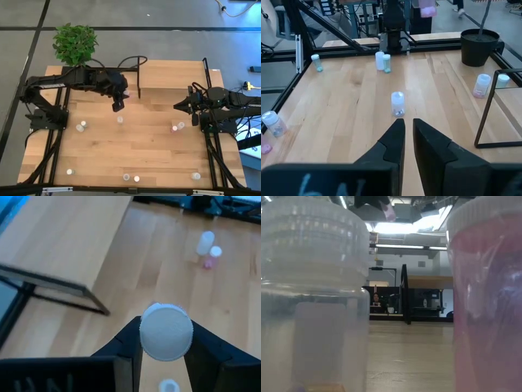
Query: Depth reading at pixel (200, 333) (cm)?
Result: About 7.6cm.
Query: What distance is the white-capped medicine bottle at pixel (165, 331) from the camera at (cm)?
Result: About 8.4cm.
Query: Can you tell if pixel (172, 369) is closer to the camera than pixel (233, 258)? True or false?
Result: True.
Query: What's the range from the camera to pixel (36, 364) (cm)?
Result: About 3.7cm.
Query: Pixel (222, 226) is less than 89cm from camera, true? True or false?
Result: True.
Query: How far is pixel (103, 231) from where the picture was taken (cm)?
Result: About 33.1cm.
